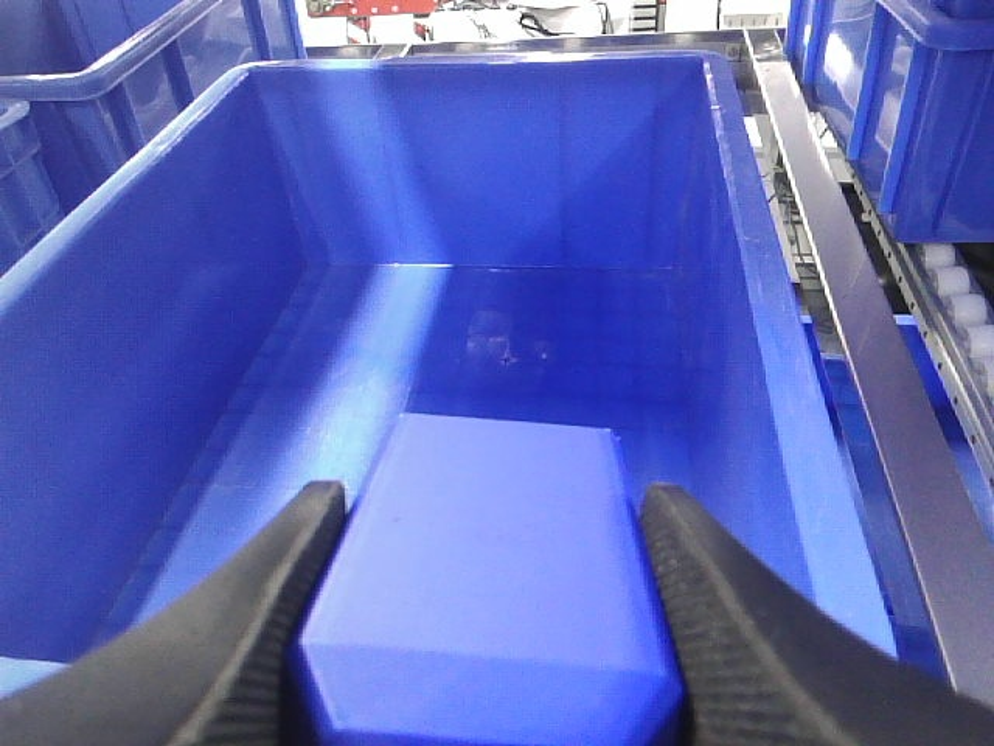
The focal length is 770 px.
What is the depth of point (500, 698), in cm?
7.8
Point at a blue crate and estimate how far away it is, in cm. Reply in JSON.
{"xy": [322, 263], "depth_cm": 66.6}
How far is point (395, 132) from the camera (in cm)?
58.7
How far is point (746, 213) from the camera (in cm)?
37.0
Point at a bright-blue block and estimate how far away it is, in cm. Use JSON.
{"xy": [485, 613], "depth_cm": 8.7}
